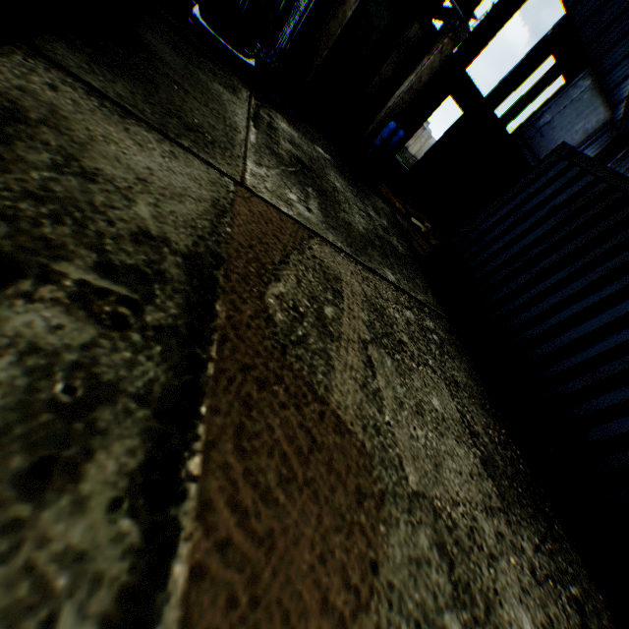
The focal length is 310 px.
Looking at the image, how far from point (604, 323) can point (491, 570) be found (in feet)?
11.4

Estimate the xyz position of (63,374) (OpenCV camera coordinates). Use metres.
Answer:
(-1.00, 0.24, 1.25)

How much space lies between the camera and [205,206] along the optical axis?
8.66 feet

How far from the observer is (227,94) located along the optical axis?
16.2ft

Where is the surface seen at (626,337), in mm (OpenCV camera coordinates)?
(3769, 279, 3799)

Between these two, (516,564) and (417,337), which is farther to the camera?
(417,337)

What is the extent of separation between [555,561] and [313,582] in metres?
2.85

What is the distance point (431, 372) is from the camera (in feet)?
11.8

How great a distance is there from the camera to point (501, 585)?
2191 mm

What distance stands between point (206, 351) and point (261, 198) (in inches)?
90.1

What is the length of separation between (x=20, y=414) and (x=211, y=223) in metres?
1.82

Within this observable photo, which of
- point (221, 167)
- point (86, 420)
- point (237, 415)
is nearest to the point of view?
point (86, 420)

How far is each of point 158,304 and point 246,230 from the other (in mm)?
1314

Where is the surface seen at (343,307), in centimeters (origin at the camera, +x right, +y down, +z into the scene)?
(29, -7, 316)

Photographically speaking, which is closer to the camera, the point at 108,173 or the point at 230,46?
the point at 108,173

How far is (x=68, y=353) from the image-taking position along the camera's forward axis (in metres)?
1.31

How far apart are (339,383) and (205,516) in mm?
1296

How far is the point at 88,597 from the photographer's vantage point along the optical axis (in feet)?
3.12

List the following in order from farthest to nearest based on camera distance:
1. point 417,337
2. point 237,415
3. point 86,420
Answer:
point 417,337
point 237,415
point 86,420

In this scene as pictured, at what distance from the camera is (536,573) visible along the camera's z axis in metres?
2.55

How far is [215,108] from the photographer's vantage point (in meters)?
4.22

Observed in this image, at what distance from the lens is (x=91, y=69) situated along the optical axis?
9.12ft

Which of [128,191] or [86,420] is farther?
[128,191]
